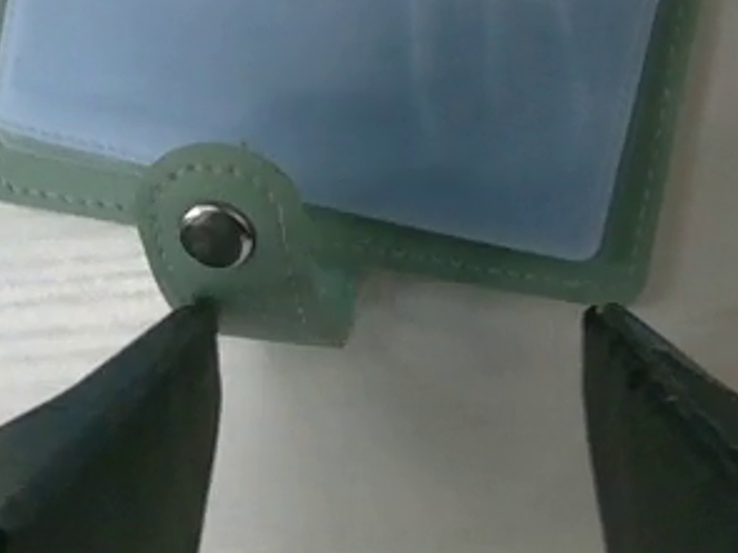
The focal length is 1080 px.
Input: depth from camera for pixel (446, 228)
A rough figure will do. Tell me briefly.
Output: It's 162 mm away.
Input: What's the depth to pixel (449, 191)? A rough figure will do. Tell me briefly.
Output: About 161 mm.
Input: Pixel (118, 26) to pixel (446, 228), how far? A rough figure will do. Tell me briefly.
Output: About 58 mm, straight-line.
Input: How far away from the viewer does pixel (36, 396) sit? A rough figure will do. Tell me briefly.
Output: Around 178 mm.
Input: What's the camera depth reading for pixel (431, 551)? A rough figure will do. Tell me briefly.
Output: Depth: 176 mm.
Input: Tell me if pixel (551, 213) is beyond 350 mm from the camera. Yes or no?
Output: no
